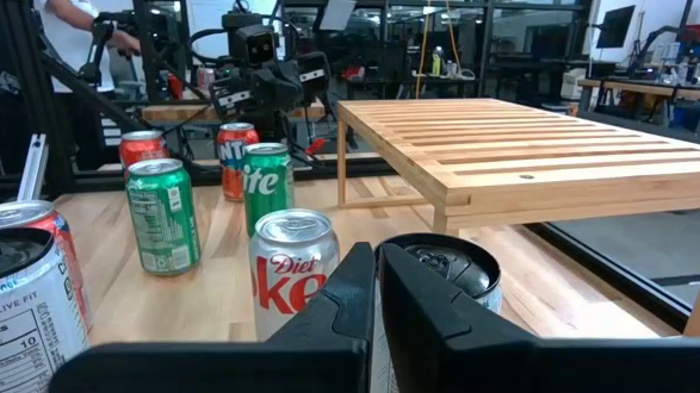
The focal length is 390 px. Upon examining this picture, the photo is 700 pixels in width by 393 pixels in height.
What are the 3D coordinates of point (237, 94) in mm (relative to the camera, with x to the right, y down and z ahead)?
(-164, -149, 564)

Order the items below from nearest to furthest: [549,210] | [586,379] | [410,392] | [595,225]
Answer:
[586,379]
[410,392]
[549,210]
[595,225]

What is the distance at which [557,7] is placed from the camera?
13.425ft

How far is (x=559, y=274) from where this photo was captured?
48.0 centimetres

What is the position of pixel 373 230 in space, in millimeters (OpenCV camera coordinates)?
(36, 51, 586)

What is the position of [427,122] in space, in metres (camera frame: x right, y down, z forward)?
(0.091, -0.088, 0.458)

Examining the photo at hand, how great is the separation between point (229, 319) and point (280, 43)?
0.391 meters

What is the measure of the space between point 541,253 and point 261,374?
570 millimetres

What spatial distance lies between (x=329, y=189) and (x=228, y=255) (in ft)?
0.948

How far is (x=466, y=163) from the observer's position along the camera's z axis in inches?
11.40

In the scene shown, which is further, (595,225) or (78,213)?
(595,225)

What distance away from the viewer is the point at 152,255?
42.8cm

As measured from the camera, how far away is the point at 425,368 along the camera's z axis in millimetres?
66

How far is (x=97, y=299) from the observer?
41.8cm

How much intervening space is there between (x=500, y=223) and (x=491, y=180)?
0.028m

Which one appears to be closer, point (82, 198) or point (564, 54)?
point (82, 198)

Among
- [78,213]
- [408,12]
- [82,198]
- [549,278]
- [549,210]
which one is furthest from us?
[408,12]

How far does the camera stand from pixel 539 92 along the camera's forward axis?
436.2 centimetres

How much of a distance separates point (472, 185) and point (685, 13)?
4.875 metres

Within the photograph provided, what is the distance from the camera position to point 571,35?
13.576 ft

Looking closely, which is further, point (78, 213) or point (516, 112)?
point (78, 213)

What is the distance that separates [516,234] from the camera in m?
0.584

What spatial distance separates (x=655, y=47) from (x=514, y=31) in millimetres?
1373
